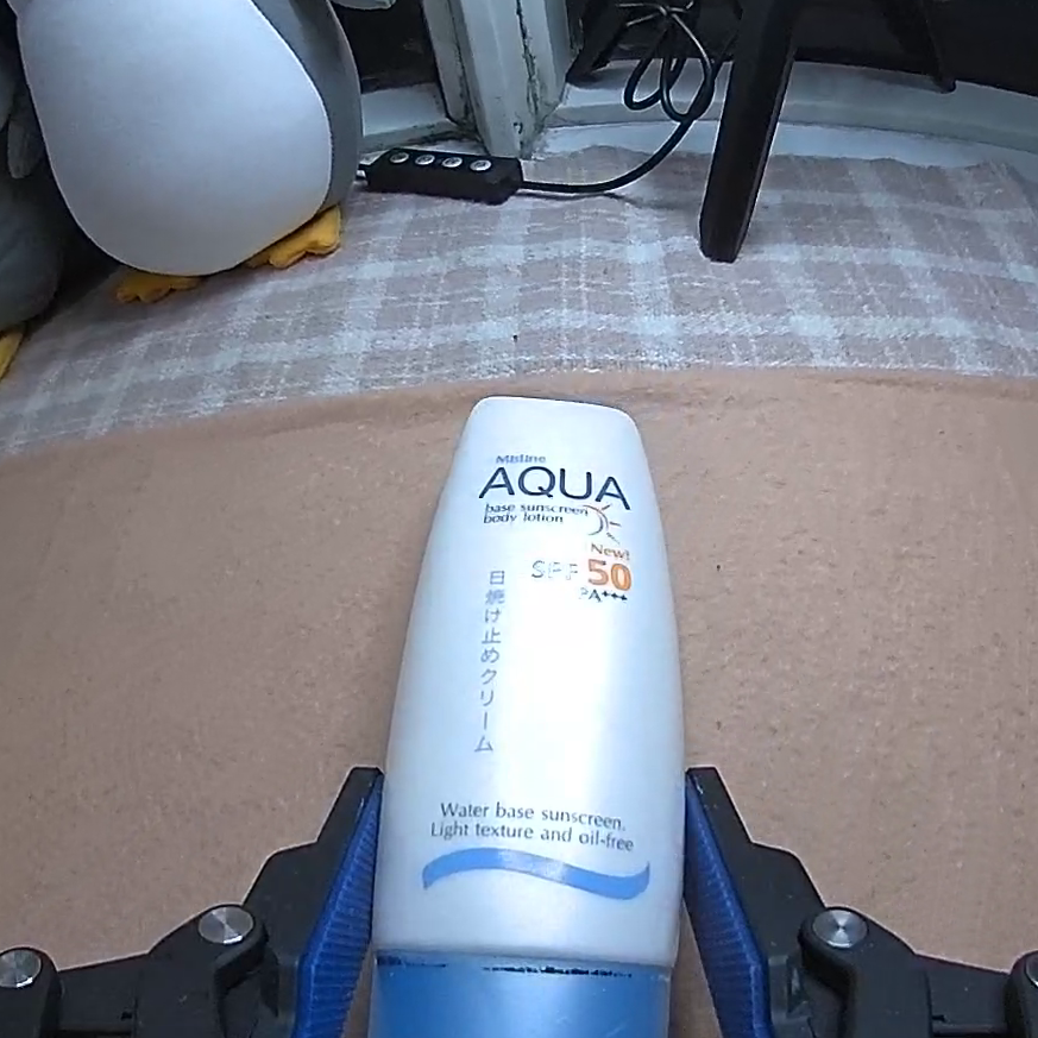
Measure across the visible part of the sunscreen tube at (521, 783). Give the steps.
Actual size ≈ 4.4 cm
Endpoints: (385, 772), (681, 796)
Size in pixels = sqrt((681 - 385)^2 + (796 - 772)^2) = 297 px
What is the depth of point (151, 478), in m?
0.203
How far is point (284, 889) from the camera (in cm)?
8.1
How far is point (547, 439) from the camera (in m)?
0.136
